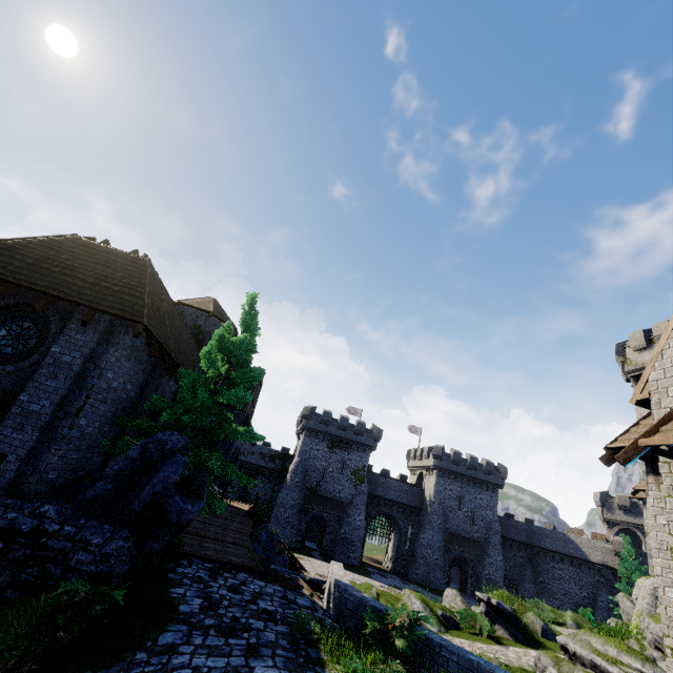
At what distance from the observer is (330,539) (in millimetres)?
42688

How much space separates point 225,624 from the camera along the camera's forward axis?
22.6 ft

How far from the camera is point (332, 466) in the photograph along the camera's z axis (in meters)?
46.0

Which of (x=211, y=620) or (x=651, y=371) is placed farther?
(x=211, y=620)

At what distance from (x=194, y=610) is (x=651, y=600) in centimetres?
3026

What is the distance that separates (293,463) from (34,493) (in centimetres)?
3865

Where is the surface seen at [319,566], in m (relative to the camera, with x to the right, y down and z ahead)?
(-1.72, 22.83, 33.44)

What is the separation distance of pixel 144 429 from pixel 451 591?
20.4 meters

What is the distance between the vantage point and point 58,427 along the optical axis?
368 inches

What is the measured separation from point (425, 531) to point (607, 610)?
21.3 m

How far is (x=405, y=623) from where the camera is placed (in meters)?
6.73

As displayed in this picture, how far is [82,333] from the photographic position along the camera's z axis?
1019 cm

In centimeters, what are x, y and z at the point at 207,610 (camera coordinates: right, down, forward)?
(-281, 598, 734)

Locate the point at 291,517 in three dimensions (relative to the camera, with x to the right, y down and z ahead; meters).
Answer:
(-5.56, 22.57, 41.88)

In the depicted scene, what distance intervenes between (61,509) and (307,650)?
7.09m

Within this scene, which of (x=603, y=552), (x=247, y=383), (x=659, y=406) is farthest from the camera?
(x=603, y=552)

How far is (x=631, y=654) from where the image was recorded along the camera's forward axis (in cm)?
1100

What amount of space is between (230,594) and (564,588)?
54355 mm

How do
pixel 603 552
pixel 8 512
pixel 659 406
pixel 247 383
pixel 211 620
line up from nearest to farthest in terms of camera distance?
pixel 659 406 < pixel 211 620 < pixel 8 512 < pixel 247 383 < pixel 603 552

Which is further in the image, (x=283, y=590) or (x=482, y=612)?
(x=482, y=612)

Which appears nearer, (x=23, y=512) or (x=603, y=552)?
(x=23, y=512)

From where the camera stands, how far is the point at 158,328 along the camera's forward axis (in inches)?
482

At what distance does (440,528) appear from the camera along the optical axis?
4509 centimetres
